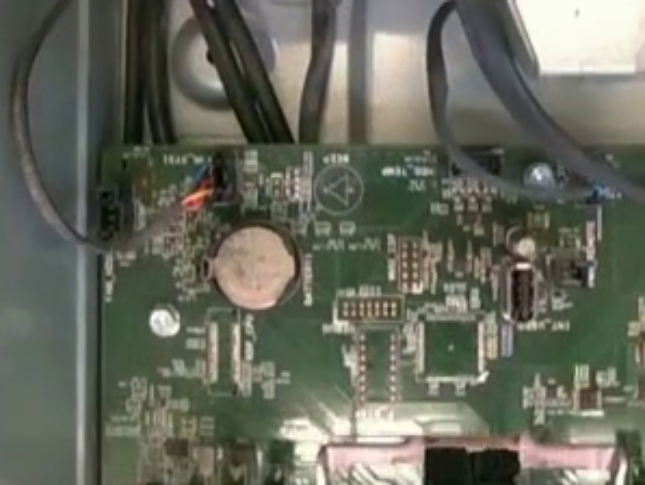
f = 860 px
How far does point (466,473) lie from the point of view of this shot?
Roughly 0.151 m.

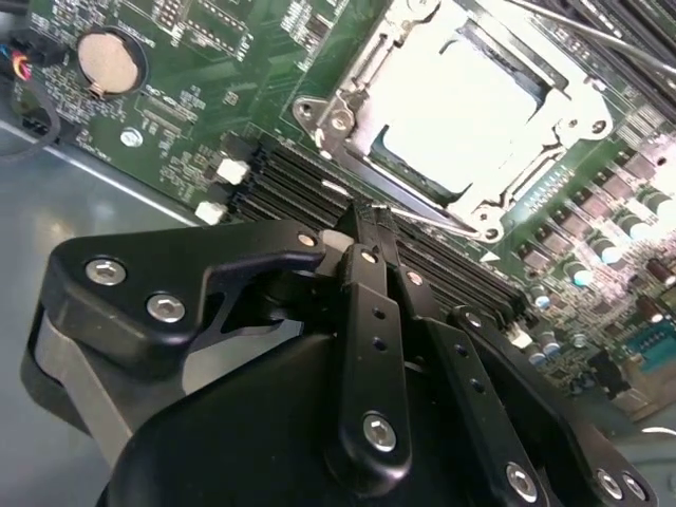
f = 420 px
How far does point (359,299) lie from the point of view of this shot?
Roughly 0.094 m.

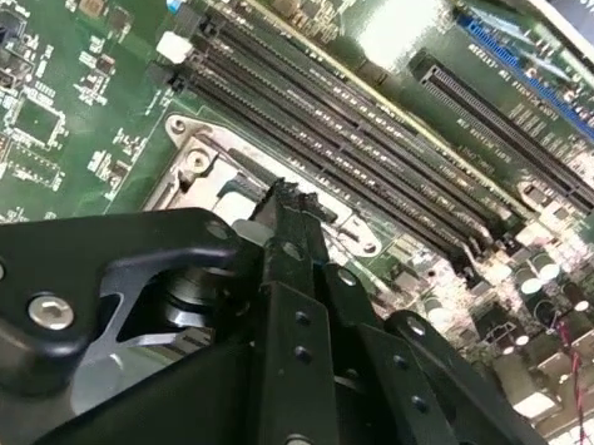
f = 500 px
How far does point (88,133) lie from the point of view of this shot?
Roughly 0.184 m.

